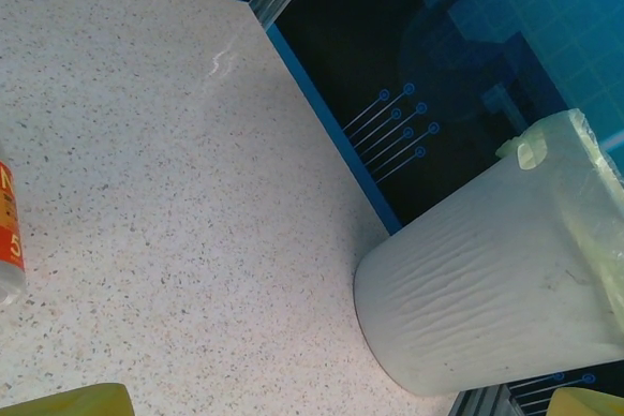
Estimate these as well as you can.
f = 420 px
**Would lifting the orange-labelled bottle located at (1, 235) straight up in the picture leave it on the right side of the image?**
no

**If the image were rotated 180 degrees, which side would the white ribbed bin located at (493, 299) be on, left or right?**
left

